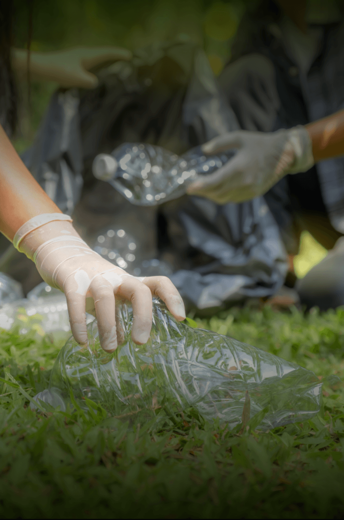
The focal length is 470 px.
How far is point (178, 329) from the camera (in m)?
0.52
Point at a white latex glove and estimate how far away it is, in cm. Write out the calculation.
Position in the image: (92, 280)
Edge pixels: (21, 228), (182, 319)
Span in the image = sqrt((182 - 21)^2 + (319 - 228)^2) = 185 px
True span: about 20.0 cm
Depth = focal length * true span / span in the image = 470 * 20.0 / 185 = 50.8 cm
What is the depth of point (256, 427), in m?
0.47
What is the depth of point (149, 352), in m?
0.50
